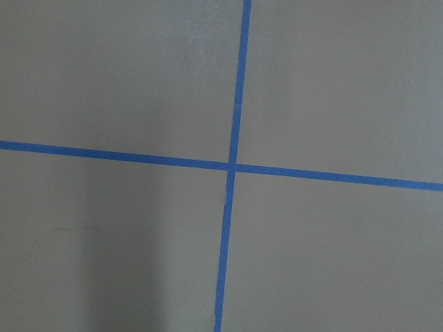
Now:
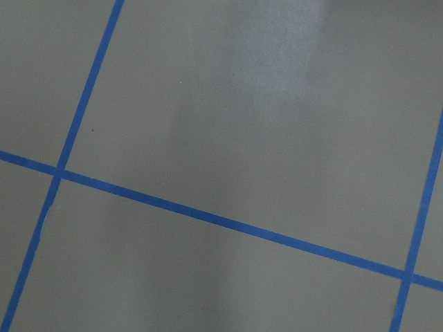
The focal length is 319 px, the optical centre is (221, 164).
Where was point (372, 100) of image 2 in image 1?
[181, 21]
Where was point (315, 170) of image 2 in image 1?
[140, 91]
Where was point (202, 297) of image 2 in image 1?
[56, 219]
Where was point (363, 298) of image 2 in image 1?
[199, 193]
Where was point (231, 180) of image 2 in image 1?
[64, 112]
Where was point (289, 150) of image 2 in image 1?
[113, 77]
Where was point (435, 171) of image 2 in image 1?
[244, 74]
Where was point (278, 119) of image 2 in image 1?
[98, 51]
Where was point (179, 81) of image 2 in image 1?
out of view
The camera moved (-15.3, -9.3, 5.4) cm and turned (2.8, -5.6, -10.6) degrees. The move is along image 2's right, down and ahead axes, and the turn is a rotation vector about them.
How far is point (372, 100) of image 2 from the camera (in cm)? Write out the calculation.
Same point in image 1: (181, 21)
Lens distortion: small
With the camera's turn undone = (181, 21) rotated by (-2.8, 5.6, 10.6) degrees = (238, 38)
Parallax in x = 238 - 372 = -134 px
Pixels from centre = 238 - 221 = 17 px
Depth = (focal length * move right - pixels from centre * move ahead) / parallax = (319 * (-15.3) - 17 * 5.4) / (-134) = (-4880.7 - 91.8) / (-134) = -4972.5 / (-134) = 37.1 cm
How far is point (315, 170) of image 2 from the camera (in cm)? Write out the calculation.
Same point in image 1: (140, 91)
Lens distortion: small
With the camera's turn undone = (140, 91) rotated by (-2.8, 5.6, 10.6) degrees = (186, 98)
Parallax in x = 186 - 315 = -129 px
Pixels from centre = 186 - 221 = -35 px
Depth = (focal length * move right - pixels from centre * move ahead) / parallax = (319 * (-15.3) - (-35) * 5.4) / (-129) = (-4880.7 - (-189)) / (-129) = -4691.7 / (-129) = 36.4 cm
